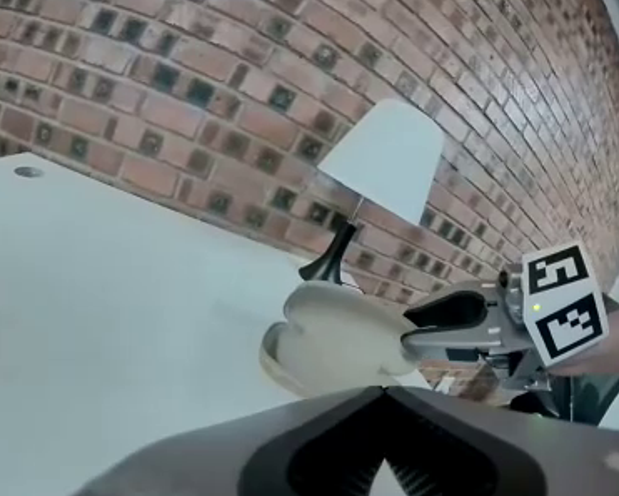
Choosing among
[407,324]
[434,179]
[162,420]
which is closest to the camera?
[162,420]

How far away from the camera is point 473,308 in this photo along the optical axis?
0.23 meters

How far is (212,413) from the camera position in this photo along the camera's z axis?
18.3 centimetres

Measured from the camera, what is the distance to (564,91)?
0.53 meters

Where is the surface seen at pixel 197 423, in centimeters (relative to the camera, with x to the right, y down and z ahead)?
(-9.1, 13.0, 16.9)

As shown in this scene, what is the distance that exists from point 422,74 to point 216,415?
0.70m

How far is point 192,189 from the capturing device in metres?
0.51

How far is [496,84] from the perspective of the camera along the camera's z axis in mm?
504

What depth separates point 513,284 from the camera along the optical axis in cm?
18.0

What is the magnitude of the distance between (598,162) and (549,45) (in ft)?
2.25

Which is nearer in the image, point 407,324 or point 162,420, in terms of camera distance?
point 162,420

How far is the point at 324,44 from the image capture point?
0.44 metres

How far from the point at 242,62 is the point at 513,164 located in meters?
0.79

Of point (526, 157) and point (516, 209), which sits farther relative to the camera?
point (516, 209)

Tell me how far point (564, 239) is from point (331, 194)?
1164mm

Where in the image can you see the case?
(331, 334)

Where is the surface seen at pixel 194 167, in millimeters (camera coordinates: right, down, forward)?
(-233, -157, 493)

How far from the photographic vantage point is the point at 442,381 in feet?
3.12
